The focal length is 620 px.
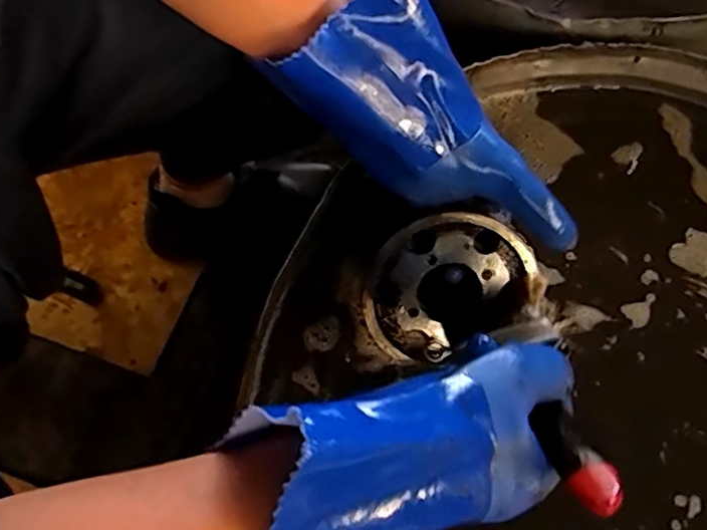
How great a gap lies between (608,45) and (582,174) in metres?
0.107

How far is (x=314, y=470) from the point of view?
256 millimetres

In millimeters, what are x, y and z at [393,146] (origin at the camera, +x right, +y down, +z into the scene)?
(25, -76, 396)

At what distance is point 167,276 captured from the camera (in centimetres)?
84.3

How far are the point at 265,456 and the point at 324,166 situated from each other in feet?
2.067

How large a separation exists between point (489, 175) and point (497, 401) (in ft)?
0.524

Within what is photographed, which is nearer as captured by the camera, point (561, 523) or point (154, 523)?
point (154, 523)

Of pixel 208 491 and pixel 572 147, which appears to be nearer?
pixel 208 491

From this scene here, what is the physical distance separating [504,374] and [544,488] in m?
0.060

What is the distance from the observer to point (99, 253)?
33.45 inches

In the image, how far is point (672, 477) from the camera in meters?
0.443

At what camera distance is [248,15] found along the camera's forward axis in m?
0.365

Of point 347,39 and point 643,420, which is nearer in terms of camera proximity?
point 347,39

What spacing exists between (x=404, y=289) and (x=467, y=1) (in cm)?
26.3

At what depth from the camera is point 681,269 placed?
1.642 ft

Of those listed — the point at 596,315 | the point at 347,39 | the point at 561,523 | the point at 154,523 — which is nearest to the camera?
the point at 154,523

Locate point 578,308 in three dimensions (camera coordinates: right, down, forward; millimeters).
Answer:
(178, 34, 484)

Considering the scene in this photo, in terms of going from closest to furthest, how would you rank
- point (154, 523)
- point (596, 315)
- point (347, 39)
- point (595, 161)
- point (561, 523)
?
point (154, 523)
point (347, 39)
point (561, 523)
point (596, 315)
point (595, 161)

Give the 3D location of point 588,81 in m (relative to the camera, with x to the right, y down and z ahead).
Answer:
(0.214, -0.166, 0.557)

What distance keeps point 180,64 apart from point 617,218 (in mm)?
366

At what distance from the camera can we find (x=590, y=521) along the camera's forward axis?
43.3cm

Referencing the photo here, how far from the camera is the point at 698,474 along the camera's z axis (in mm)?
442

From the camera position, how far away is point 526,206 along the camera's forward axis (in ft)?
1.327
